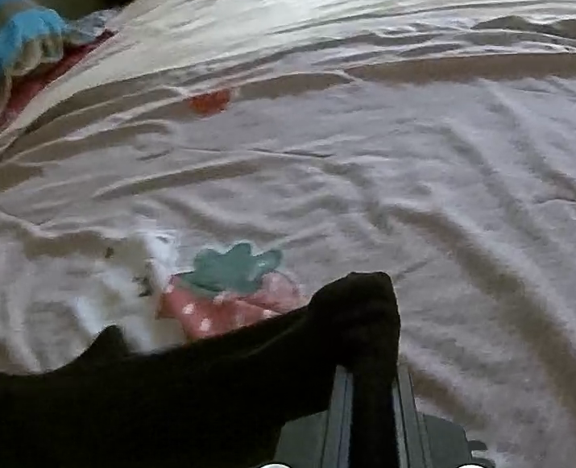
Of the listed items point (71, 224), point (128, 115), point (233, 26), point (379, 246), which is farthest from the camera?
point (233, 26)

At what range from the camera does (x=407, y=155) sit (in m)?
0.290

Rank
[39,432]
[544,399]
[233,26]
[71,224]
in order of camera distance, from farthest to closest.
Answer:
[233,26]
[71,224]
[39,432]
[544,399]

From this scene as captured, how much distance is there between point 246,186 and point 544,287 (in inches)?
7.66

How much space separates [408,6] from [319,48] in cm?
16.4

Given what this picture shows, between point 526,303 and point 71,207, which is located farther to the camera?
point 71,207

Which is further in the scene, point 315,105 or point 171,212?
point 315,105

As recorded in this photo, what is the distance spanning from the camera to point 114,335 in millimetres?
237

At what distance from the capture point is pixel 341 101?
365 mm

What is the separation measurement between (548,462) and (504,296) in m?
0.076

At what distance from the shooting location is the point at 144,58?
2.353 ft

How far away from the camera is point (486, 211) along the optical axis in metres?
0.233

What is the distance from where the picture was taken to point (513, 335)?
0.581 ft

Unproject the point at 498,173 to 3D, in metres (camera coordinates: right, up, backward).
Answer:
(0.114, 0.034, -0.252)

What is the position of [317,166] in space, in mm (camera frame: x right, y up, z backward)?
(18, 43, -310)

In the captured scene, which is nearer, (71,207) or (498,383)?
(498,383)

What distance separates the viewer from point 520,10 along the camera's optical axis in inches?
17.55

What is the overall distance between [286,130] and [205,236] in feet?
0.364

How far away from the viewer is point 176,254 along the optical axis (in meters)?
0.285

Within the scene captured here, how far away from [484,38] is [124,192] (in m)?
0.320

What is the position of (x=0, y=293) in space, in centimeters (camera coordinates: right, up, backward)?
(-21.7, -4.0, -32.3)

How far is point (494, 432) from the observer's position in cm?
15.3

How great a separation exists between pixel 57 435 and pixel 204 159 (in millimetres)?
232
